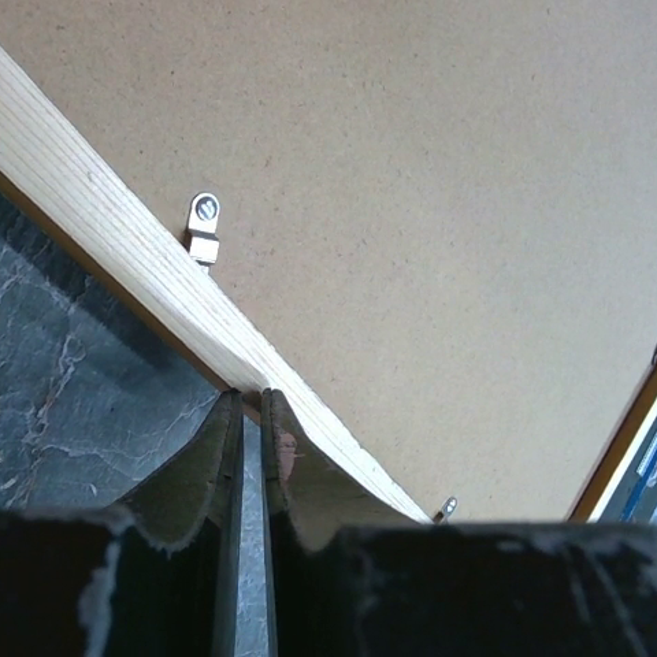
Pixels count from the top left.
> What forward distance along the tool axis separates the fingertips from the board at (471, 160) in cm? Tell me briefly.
Something like 8.2 cm.
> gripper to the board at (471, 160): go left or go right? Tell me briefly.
Right, that's it.
